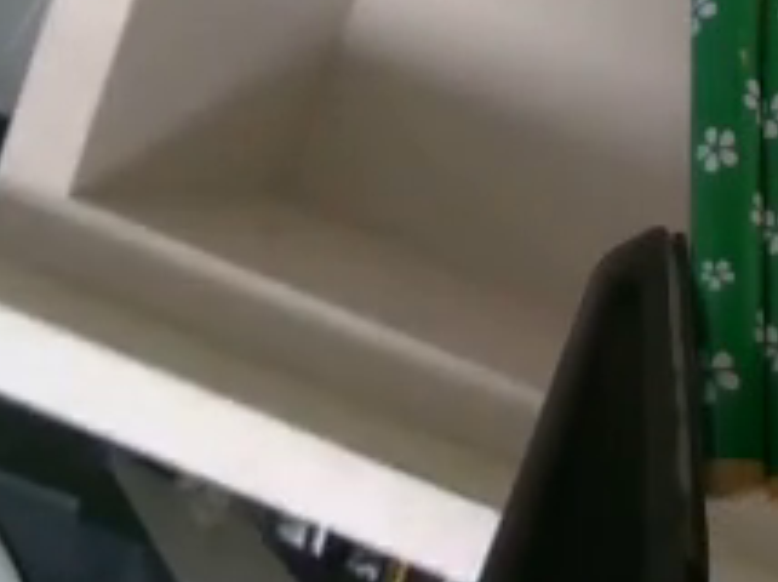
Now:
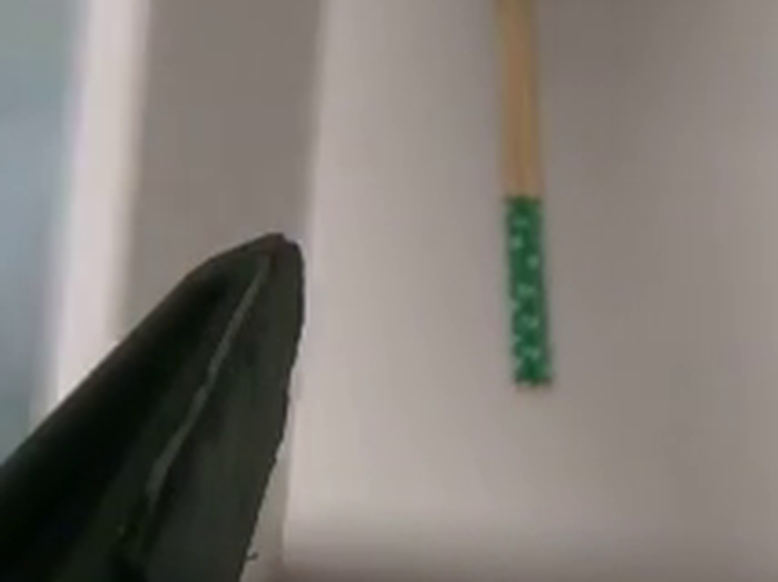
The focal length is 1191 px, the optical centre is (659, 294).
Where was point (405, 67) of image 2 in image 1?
out of view
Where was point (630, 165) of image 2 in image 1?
out of view
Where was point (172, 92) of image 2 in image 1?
out of view
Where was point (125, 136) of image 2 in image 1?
out of view
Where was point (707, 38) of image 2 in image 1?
out of view
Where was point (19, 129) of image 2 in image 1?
out of view
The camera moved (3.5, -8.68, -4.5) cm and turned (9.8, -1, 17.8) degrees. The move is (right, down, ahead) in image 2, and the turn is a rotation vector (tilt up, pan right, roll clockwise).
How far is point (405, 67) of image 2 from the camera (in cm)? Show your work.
Same point in image 1: out of view, so can't triangulate
Depth ≈ 46.2 cm
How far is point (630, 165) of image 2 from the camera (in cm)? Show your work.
Same point in image 1: out of view, so can't triangulate
Depth ≈ 45.9 cm
